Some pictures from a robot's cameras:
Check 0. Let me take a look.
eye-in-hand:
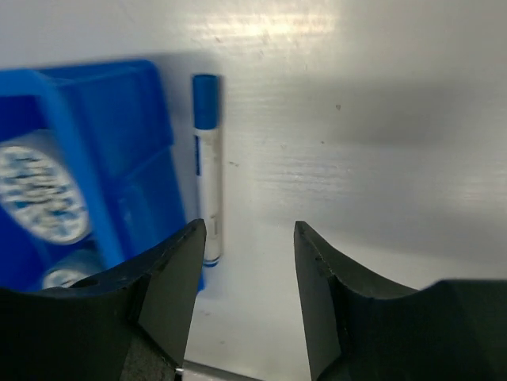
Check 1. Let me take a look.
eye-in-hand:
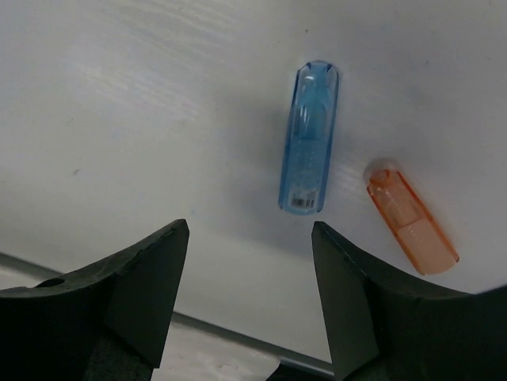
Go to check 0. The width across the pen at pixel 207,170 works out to 0.7 in.
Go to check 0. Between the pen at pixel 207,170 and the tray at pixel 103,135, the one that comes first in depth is the tray.
